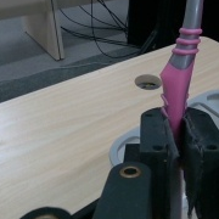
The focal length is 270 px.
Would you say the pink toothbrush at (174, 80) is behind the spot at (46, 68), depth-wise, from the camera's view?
nope
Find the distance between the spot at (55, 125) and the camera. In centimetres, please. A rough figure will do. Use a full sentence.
The spot at (55, 125) sits 39 cm from the camera.
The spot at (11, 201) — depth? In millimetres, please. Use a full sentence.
Measured from the camera, the spot at (11, 201) is 303 mm away.
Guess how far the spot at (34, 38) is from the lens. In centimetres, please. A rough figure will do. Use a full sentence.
The camera is separated from the spot at (34, 38) by 196 cm.
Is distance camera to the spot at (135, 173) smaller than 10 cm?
yep
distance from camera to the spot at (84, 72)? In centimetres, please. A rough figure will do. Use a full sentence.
The spot at (84, 72) is at a depth of 169 cm.
